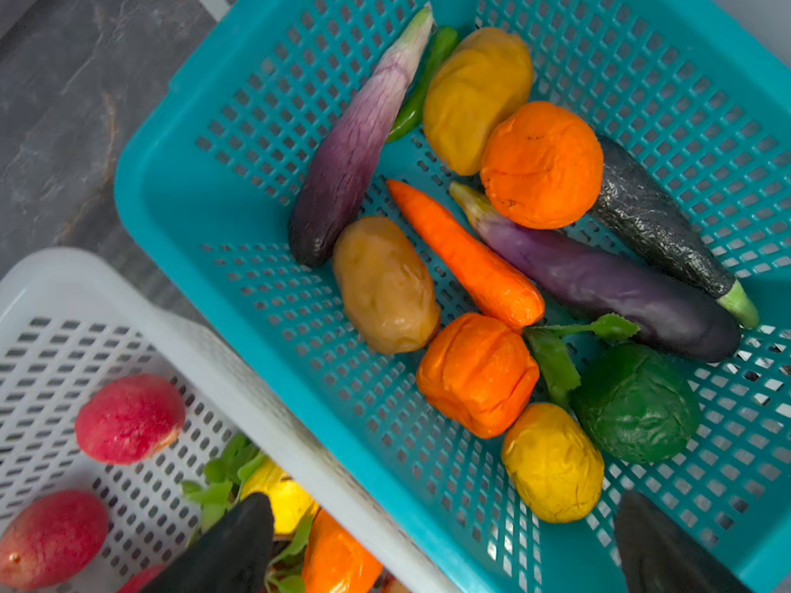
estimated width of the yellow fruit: 4.9 cm.
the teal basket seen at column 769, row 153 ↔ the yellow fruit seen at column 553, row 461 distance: 18.5 cm.
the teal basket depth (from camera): 18.9 cm.
